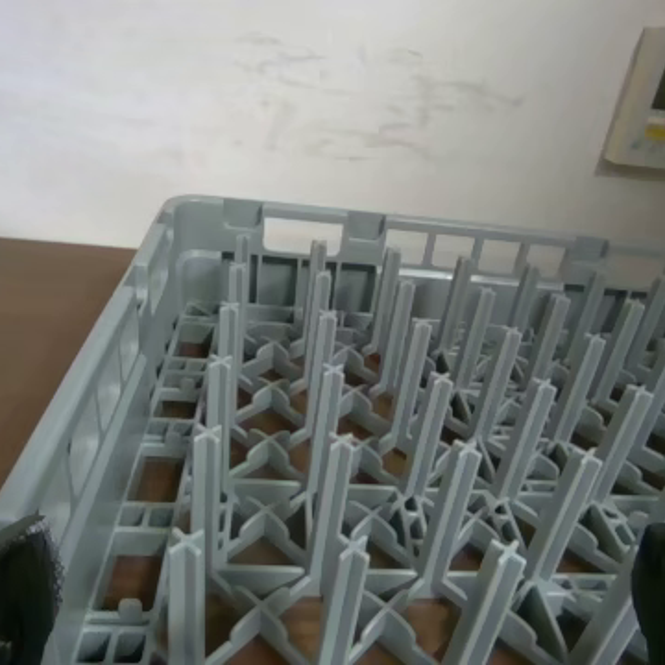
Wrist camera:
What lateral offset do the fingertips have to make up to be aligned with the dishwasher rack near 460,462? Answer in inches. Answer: right by 2.0 inches
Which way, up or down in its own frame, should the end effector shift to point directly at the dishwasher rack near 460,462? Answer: down
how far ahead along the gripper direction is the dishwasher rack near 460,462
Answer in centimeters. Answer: 14.1 centimeters
